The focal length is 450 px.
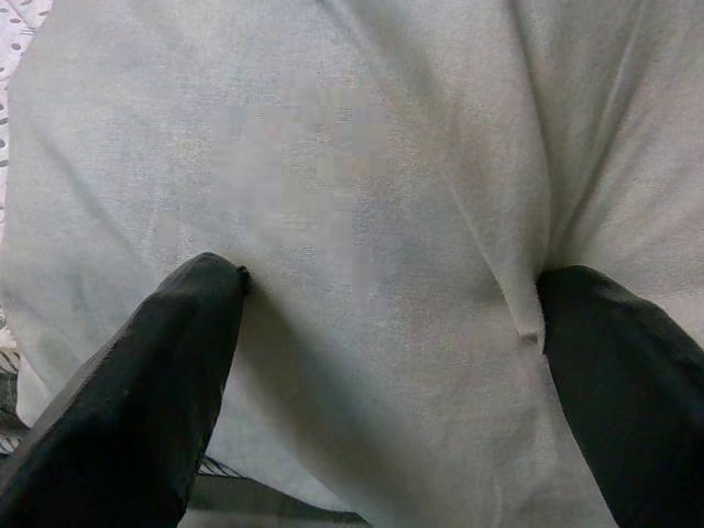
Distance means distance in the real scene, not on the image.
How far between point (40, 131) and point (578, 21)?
122mm

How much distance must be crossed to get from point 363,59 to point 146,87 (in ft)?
0.172

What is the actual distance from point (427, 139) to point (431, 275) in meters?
0.027

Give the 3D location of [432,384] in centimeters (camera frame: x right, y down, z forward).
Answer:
(1.8, 2.7, 9.8)

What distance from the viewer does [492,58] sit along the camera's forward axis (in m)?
0.077

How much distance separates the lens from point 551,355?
0.086m

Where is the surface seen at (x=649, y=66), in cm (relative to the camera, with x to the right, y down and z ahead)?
(5.4, -3.5, 8.1)

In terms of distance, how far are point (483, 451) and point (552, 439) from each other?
0.015 m

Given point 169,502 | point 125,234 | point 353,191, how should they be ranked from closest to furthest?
point 169,502 < point 353,191 < point 125,234

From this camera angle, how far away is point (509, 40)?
0.077 meters

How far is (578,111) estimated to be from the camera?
82mm

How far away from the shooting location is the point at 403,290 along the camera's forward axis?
9.2 centimetres

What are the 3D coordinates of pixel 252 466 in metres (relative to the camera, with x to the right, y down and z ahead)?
(-0.026, 0.055, 0.120)

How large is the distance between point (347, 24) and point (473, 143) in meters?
0.031

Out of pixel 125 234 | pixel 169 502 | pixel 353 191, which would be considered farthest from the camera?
pixel 125 234

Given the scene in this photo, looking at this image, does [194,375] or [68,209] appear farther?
[68,209]

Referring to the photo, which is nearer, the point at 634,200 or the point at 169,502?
the point at 169,502

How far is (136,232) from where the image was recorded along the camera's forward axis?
10.8cm

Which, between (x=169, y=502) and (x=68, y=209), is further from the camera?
(x=68, y=209)

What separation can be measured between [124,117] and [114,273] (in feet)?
0.125

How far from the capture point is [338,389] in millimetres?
103

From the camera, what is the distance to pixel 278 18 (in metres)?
0.087

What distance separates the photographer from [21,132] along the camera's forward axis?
4.51 inches
